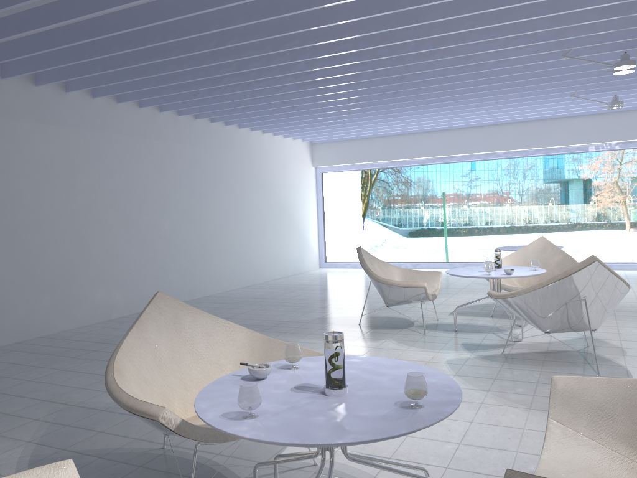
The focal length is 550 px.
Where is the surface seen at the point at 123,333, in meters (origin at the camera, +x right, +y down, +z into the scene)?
(-1.91, 0.92, 5.40)

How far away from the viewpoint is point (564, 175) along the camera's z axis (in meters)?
10.4

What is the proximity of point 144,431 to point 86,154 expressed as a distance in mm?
3983

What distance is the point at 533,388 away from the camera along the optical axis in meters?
3.28

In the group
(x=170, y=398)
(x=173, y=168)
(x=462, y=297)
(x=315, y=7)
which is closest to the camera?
(x=170, y=398)

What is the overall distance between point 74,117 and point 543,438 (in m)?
5.35

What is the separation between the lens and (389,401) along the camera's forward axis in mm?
1608

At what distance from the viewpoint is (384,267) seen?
5438 millimetres

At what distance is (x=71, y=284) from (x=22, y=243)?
0.70m

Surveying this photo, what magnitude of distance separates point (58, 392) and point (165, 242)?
141 inches

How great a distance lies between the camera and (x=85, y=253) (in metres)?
5.93

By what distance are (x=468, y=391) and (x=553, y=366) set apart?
0.81 metres

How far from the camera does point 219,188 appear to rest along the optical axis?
809 cm

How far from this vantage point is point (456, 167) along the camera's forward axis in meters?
11.3

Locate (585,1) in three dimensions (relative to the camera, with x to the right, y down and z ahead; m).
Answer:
(1.88, -1.67, 3.89)

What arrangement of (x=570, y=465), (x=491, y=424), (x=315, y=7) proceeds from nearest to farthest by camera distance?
(x=570, y=465) → (x=491, y=424) → (x=315, y=7)

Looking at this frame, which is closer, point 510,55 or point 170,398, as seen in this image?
point 170,398

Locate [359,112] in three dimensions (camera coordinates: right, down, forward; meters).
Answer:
(0.57, -1.76, 7.66)

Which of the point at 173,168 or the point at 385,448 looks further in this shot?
the point at 173,168

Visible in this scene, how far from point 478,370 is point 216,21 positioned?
307cm

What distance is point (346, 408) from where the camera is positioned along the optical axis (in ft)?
5.13

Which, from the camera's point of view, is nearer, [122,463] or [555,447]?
[555,447]

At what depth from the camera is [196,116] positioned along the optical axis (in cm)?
760
